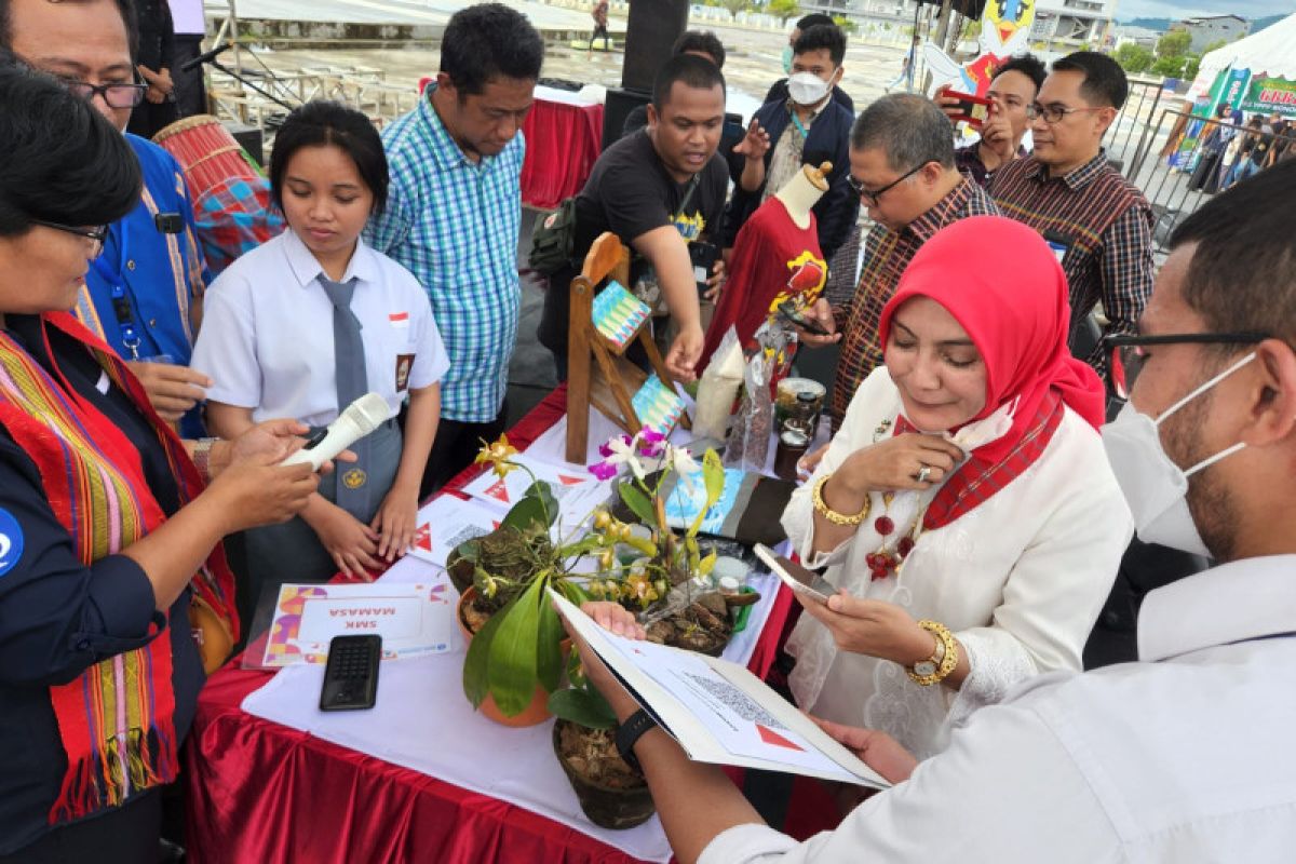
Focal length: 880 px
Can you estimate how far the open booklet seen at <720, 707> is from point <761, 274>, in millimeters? 1193 mm.
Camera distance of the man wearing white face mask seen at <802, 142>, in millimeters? 2470 mm.
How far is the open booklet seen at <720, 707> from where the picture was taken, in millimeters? 741 mm.
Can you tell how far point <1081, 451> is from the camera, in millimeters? 946 mm.
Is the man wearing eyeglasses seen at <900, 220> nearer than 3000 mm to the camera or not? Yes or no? Yes.
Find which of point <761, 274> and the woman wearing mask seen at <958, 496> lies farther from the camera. Point <761, 274>.
